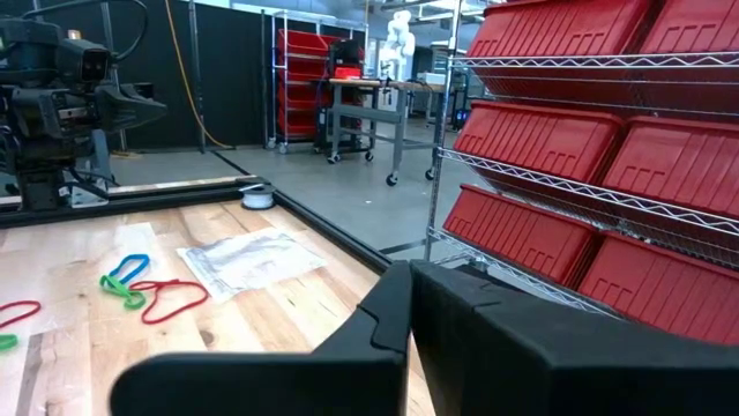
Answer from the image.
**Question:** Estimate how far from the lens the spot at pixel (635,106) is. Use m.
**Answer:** Maybe 1.064 m.

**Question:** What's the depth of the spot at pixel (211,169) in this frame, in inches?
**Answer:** Looks like 146.2 in.

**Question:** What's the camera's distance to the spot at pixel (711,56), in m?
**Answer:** It's about 0.780 m away.

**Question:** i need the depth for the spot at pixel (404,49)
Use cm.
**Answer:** Close to 370.6 cm.

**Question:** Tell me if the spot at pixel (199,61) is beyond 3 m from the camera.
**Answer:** Yes.

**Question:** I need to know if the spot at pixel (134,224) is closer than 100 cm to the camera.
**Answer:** Yes.

